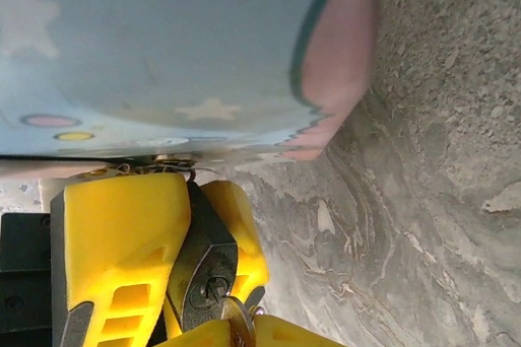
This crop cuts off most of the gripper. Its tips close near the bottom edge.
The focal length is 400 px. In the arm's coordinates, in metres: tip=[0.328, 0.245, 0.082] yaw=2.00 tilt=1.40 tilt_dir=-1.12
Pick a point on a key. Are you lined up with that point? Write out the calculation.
Key: pixel (237, 315)
Going straight down, the gripper lands at: (488, 299)
Offset right in the picture: about 0.002 m
Offset up in the picture: about 0.010 m (as if seen from straight overhead; perspective puts the point's pixel below the landing spot)
Picture right, in the arm's axes = (cos(yaw), sin(yaw)) = (cos(2.00), sin(2.00)) = (-0.416, 0.909)
Picture up, in the arm's axes = (-sin(yaw), cos(yaw)) = (-0.909, -0.416)
Move = offset right * picture right + offset up * picture up = 0.002 * (-0.416, 0.909) + 0.010 * (-0.909, -0.416) = (-0.010, -0.002) m
Target = tip + move = (0.328, 0.245) + (-0.010, -0.002) = (0.318, 0.243) m
Length of the move = sqrt((-0.010)^2 + (-0.002)^2) = 0.010 m
Lined up (within 0.02 m)? 0.010 < 0.02, so yes
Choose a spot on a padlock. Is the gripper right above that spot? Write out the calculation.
Padlock: pixel (206, 267)
Going straight down, the gripper lands at: (488, 299)
Offset right in the picture: about -0.009 m
Offset up in the picture: about 0.015 m
Picture right, in the arm's axes = (cos(yaw), sin(yaw)) = (cos(2.00), sin(2.00)) = (-0.416, 0.909)
Picture up, in the arm's axes = (-sin(yaw), cos(yaw)) = (-0.909, -0.416)
Move = offset right * picture right + offset up * picture up = -0.009 * (-0.416, 0.909) + 0.015 * (-0.909, -0.416) = (-0.010, -0.014) m
Target = tip + move = (0.328, 0.245) + (-0.010, -0.014) = (0.318, 0.231) m
Length of the move = sqrt((-0.010)^2 + (-0.014)^2) = 0.017 m
Lined up (within 0.02 m)? 0.017 < 0.02, so yes
